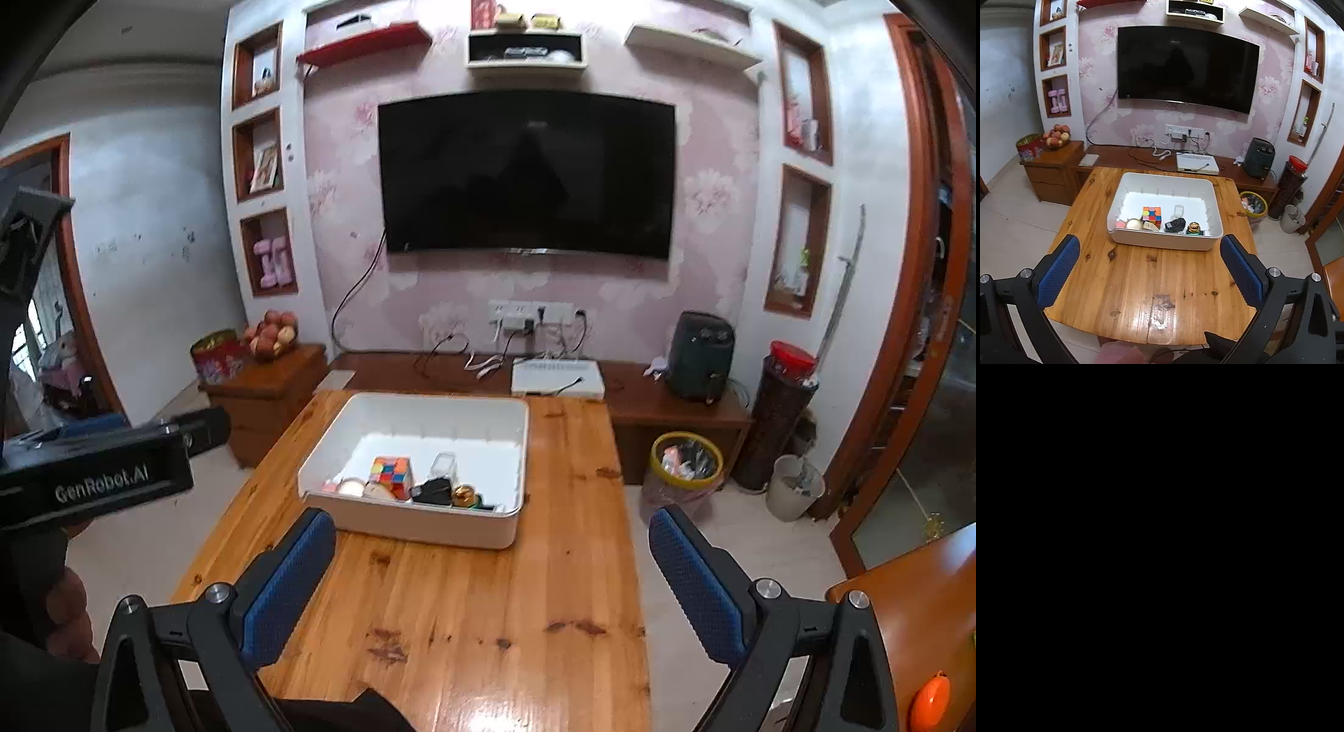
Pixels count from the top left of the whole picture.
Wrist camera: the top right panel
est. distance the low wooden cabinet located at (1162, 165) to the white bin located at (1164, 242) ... 91.9 centimeters
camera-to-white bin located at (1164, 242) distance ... 42.6 centimeters
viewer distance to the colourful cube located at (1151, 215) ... 47.8 centimeters
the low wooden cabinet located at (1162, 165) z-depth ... 130.1 centimeters
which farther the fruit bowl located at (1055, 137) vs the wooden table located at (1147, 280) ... The fruit bowl
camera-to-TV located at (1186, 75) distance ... 106.1 centimeters
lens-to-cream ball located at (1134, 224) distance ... 45.9 centimeters
